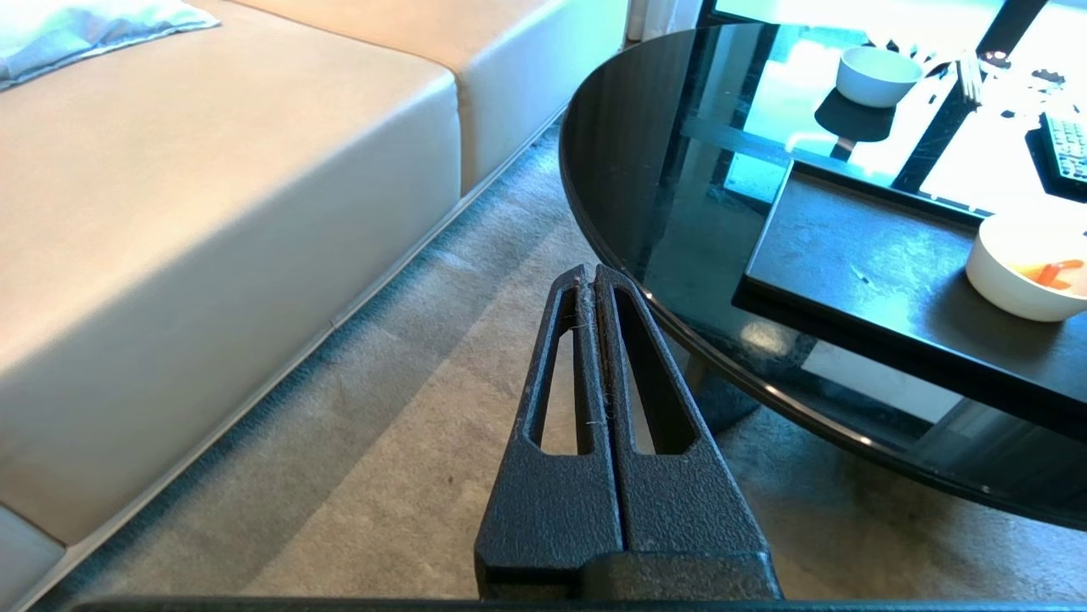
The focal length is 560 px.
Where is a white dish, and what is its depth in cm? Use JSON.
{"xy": [881, 75], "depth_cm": 85.4}
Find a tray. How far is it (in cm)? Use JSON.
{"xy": [854, 277], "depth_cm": 56.1}
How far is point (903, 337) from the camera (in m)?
0.497
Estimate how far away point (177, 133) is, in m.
0.698
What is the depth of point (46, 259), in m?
0.547
